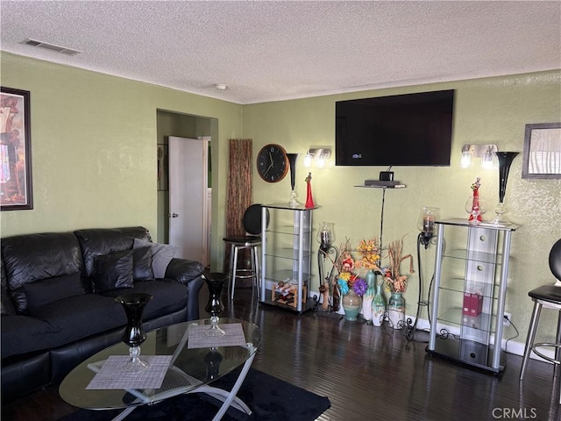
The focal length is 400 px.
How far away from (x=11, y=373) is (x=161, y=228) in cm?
336

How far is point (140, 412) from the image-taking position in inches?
97.1

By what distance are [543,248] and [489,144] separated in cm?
99

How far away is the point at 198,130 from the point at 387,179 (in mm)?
3189

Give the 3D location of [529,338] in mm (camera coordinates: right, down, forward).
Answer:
(1879, 971, 3020)

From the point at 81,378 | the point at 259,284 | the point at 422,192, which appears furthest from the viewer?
the point at 259,284

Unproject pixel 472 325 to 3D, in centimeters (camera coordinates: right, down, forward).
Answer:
(170, 102, 353)

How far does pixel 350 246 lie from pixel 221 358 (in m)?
2.41

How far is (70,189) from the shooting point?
3.66m

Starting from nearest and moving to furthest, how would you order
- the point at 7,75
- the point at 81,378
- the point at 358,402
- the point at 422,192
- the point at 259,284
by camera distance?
1. the point at 81,378
2. the point at 358,402
3. the point at 7,75
4. the point at 422,192
5. the point at 259,284

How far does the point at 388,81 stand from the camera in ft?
12.8

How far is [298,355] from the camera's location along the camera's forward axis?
3330 millimetres

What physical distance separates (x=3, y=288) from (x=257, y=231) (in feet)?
9.15

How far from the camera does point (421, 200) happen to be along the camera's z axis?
13.0 ft

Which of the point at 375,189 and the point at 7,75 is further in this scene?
the point at 375,189

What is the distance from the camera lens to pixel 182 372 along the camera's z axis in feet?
7.10

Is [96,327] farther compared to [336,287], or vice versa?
[336,287]

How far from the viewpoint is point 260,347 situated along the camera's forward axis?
11.3 ft

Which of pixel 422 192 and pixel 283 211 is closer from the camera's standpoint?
pixel 422 192

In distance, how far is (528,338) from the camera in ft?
9.95

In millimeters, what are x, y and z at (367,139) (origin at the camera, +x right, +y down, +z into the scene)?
(908, -734, 4156)

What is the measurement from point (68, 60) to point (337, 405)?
3.50 metres

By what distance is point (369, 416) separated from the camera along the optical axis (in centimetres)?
253
